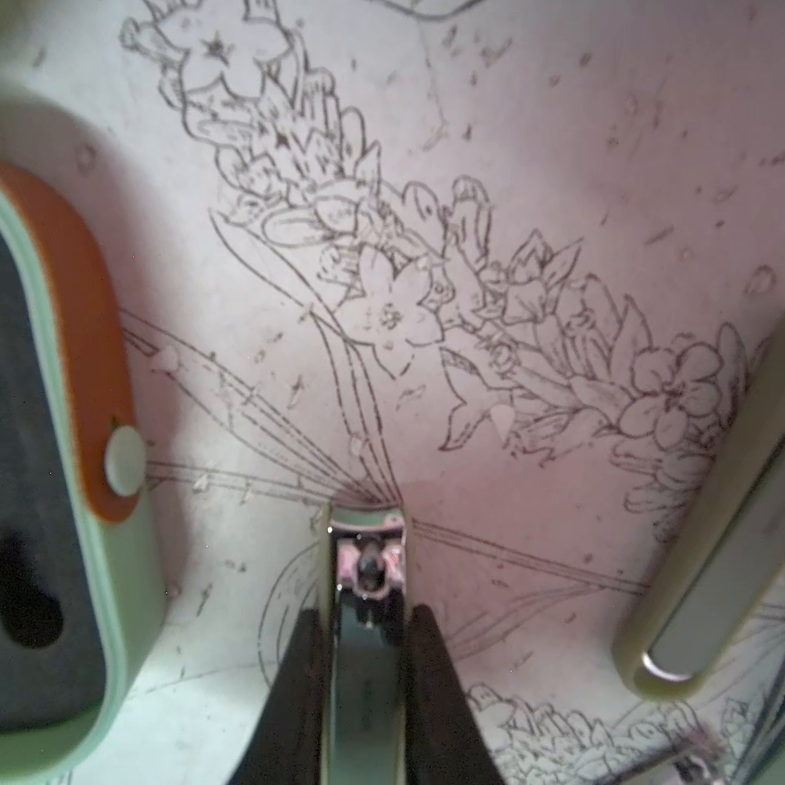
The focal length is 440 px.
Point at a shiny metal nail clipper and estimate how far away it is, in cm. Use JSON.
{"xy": [366, 538], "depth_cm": 8.4}
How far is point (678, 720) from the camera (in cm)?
10.7
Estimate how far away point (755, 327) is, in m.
0.092
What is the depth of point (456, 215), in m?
0.086
